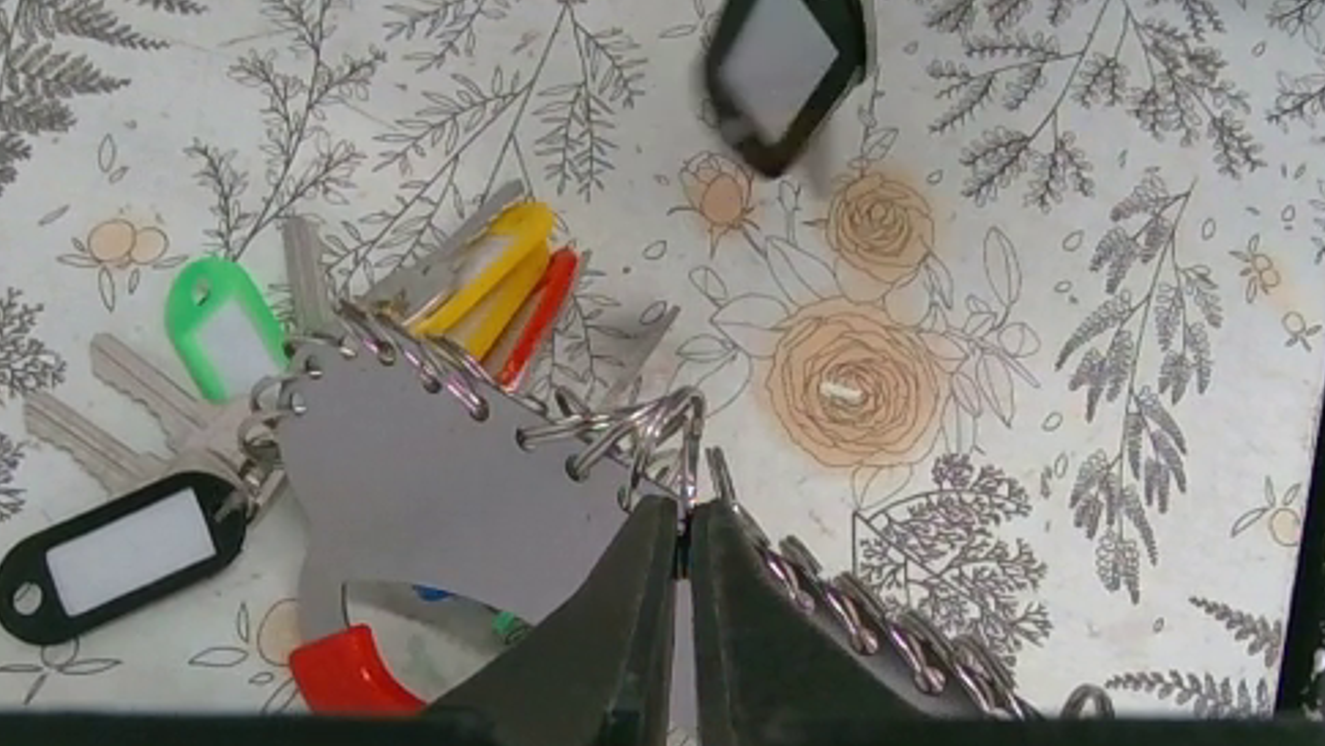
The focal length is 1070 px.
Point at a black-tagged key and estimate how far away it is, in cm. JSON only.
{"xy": [132, 550], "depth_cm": 20.3}
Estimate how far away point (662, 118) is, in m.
0.253
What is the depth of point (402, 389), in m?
0.169
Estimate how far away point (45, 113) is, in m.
0.234
